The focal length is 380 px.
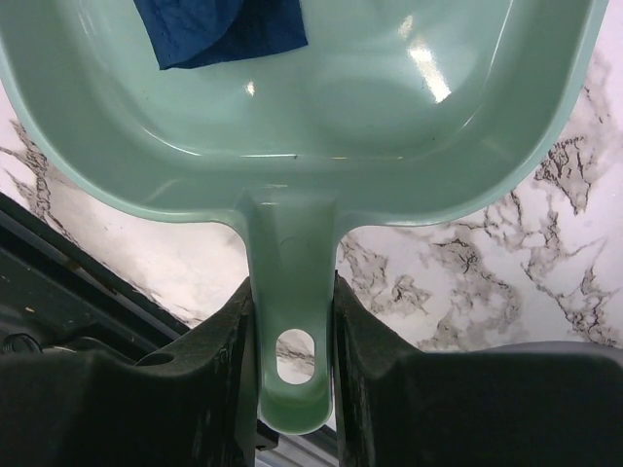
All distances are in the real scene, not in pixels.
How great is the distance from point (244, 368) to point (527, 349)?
203 mm

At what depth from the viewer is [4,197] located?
16.5 cm

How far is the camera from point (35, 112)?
9.6 centimetres

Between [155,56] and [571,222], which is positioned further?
[571,222]

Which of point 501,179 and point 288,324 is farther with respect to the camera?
point 288,324

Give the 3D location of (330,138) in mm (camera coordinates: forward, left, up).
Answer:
(128, -5, 32)

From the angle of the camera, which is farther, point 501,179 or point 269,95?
point 269,95

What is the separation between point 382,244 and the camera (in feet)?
0.58

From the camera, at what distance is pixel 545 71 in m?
0.10

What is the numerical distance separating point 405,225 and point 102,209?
0.436ft

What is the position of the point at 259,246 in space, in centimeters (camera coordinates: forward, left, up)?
(11.1, 1.6, -0.3)

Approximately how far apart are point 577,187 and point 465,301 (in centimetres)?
7.9

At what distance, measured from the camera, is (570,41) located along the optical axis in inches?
3.51

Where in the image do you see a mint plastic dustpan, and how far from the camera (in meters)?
(341, 117), 0.125 meters

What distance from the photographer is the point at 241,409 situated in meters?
0.09

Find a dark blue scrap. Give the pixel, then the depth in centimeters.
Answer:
[219, 29], 10.3 centimeters

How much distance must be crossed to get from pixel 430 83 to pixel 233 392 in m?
0.11

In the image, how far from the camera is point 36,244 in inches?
7.56

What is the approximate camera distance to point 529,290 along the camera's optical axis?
196mm
